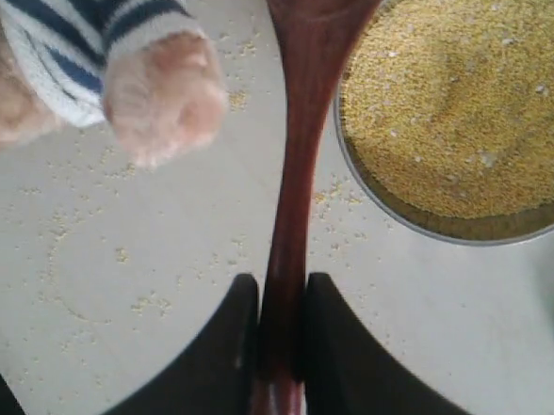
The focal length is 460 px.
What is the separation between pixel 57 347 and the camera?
1.137 ft

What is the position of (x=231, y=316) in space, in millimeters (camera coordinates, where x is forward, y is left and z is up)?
(94, 9, -22)

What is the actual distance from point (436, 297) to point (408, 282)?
0.02 meters

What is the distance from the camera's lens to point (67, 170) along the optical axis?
0.33 metres

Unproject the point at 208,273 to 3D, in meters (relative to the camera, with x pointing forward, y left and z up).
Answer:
(0.321, 0.047, -0.045)

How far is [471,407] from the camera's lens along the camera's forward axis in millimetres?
303

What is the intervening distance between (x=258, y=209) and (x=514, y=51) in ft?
0.57

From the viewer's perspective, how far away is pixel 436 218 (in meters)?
0.25

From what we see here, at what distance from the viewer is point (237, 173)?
31.0 cm

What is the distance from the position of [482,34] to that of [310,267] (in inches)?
6.73

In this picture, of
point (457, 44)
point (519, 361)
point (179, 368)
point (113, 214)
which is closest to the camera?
point (179, 368)

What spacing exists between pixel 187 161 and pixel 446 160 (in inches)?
6.53

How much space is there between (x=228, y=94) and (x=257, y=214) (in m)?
0.08

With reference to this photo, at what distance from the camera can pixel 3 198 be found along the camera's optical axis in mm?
339

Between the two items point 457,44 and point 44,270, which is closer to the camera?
point 457,44

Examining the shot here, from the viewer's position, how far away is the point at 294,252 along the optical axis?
10.6 centimetres

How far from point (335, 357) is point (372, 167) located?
186mm

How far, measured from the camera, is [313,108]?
0.11 m

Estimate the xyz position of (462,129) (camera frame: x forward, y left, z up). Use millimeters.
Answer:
(251, -101, 43)

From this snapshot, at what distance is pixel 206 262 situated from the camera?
0.32 meters

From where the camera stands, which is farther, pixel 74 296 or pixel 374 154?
pixel 74 296

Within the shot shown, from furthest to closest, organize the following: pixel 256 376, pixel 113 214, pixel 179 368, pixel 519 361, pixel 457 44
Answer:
pixel 113 214, pixel 519 361, pixel 457 44, pixel 256 376, pixel 179 368

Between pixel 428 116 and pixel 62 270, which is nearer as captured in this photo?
pixel 428 116
